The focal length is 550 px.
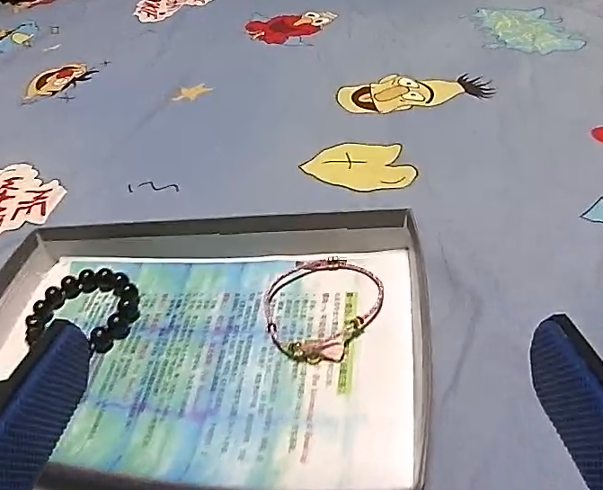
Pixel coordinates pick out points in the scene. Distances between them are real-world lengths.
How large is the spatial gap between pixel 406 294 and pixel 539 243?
0.340ft

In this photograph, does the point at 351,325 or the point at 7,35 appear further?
the point at 7,35

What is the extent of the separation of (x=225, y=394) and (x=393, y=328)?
4.15 inches

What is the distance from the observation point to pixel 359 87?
1.886 feet

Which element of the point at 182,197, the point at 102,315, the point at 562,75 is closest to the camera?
the point at 102,315

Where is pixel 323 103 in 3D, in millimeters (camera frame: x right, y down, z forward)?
(23, -145, 558)

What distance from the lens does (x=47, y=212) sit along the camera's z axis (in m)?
0.476

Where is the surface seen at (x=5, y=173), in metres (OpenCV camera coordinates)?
(-0.324, -0.070, 0.541)

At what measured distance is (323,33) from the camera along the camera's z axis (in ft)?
2.341

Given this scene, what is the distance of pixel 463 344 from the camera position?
0.308 m

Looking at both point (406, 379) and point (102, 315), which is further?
point (102, 315)

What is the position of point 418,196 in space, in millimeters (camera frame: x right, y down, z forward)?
(90, -36, 419)

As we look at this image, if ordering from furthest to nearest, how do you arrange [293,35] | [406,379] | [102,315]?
[293,35], [102,315], [406,379]

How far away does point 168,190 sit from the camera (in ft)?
1.562

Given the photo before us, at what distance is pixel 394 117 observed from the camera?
51.9 centimetres

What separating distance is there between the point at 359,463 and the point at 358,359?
67 millimetres

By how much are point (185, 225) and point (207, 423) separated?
14.8cm

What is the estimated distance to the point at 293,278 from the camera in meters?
0.372

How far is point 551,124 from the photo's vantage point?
18.39 inches

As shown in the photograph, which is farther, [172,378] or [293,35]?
[293,35]

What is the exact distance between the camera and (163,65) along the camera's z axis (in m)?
0.702

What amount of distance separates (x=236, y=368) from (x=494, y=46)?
0.506 m

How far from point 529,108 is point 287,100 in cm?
25.4
